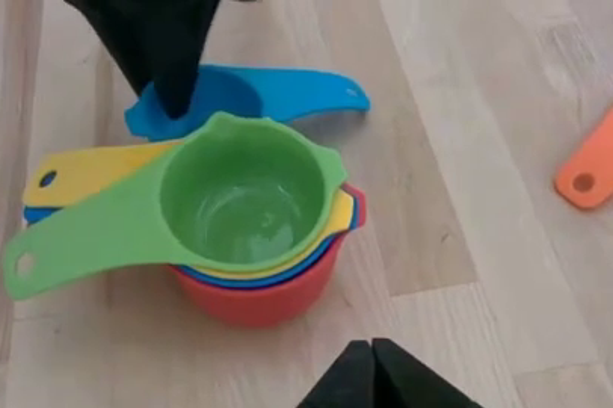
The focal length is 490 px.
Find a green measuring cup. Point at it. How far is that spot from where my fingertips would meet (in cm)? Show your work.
Where the fingertips would meet: at (367, 358), depth ≈ 10.9 cm
Green measuring cup: at (221, 209), depth ≈ 22.2 cm
Ahead = object depth − fingertip depth = 22.2 − 10.9 = 11.3 cm
Right of the fingertips ≈ -5.5 cm
Down from the fingertips ≈ -4.8 cm
Distance = √(ahead² + right² + down²) = √(11.3² + (-5.5)² + (-4.8)²) = 13.5 cm
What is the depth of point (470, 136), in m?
0.296
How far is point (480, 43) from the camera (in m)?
0.333
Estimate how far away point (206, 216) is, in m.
0.217
